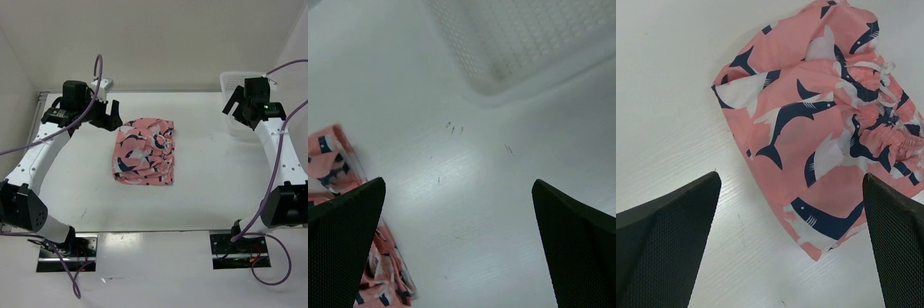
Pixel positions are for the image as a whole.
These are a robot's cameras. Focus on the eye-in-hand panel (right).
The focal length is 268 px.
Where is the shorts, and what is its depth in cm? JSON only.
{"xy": [827, 128], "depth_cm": 33.9}
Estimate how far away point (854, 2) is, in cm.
41.9
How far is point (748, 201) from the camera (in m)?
0.38
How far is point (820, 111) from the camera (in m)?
0.34
